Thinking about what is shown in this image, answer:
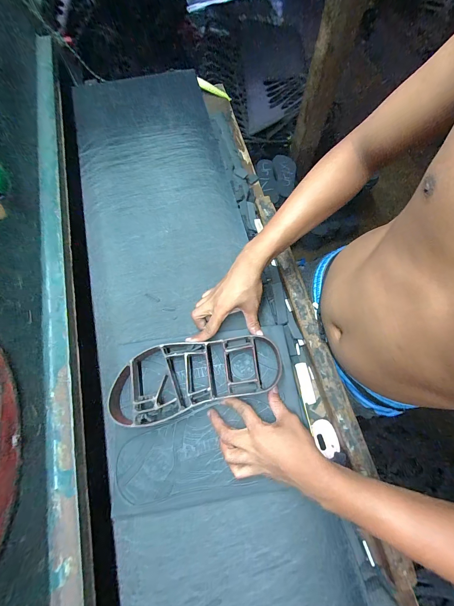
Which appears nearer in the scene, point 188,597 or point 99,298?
point 188,597

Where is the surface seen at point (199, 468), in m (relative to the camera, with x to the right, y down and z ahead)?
(-0.039, 0.241, 0.406)

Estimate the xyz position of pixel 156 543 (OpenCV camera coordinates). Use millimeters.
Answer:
(-96, 328, 386)

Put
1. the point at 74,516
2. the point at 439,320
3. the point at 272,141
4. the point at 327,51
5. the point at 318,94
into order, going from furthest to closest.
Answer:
1. the point at 272,141
2. the point at 318,94
3. the point at 327,51
4. the point at 74,516
5. the point at 439,320

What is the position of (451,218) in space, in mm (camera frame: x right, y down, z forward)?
(186, -71, 206)

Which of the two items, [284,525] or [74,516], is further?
[284,525]

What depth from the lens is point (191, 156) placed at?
1.942 ft

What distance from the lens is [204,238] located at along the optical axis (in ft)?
1.738

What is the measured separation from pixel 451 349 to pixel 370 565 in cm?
40.9

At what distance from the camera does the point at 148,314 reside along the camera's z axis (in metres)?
0.486

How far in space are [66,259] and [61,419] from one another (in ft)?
0.744

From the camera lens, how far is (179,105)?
62.8cm

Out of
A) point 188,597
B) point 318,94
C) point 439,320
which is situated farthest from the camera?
point 318,94

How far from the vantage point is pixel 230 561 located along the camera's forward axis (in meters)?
0.379

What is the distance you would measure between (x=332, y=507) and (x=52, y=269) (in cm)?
49.4

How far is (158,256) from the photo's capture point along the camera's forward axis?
521 millimetres

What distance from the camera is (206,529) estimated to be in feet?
1.280

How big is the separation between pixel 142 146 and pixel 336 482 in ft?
2.353

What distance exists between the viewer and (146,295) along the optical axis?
0.499 metres

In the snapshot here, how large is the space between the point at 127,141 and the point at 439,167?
24.27 inches

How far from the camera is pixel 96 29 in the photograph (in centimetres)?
137.4

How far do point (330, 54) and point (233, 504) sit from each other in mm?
1287

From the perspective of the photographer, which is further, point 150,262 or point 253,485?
point 150,262
